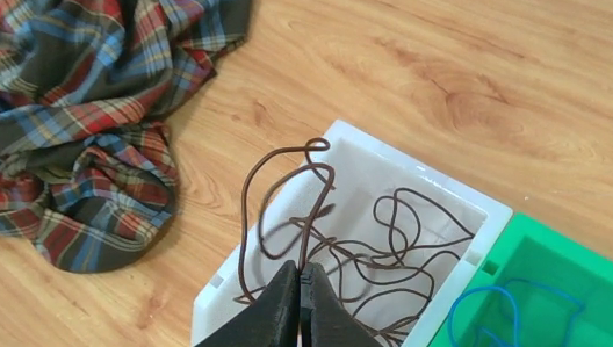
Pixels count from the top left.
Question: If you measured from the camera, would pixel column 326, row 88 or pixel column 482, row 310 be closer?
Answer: pixel column 482, row 310

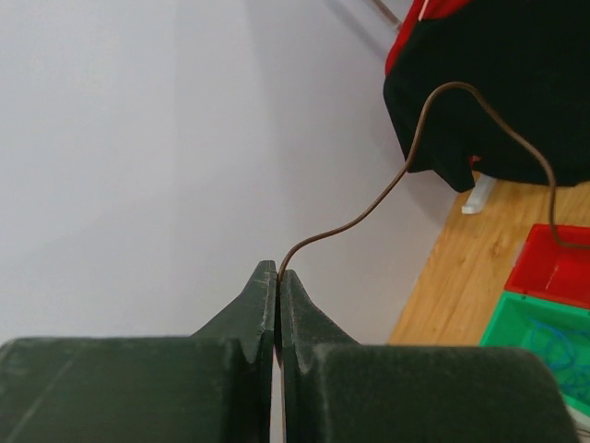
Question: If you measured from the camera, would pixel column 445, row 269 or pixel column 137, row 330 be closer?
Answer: pixel column 137, row 330

